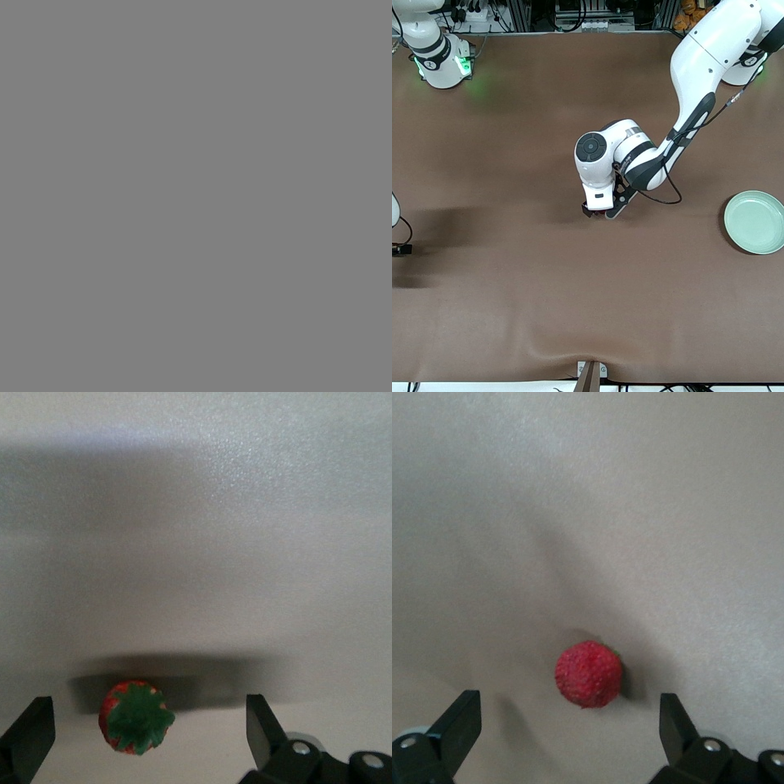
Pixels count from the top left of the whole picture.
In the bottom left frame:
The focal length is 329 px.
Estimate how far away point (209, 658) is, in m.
0.154
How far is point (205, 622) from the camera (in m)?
0.148
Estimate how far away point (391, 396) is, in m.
0.124
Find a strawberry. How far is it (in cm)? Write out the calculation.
Location: (135, 716)
Edges: (114, 686), (152, 748)
Apparent span = √((152 - 114)² + (748 - 686)²) = 73 px
Real span ≈ 3.1 cm
Depth = focal length × real span / apparent span = 329 × 3.1 / 73 = 14.0 cm
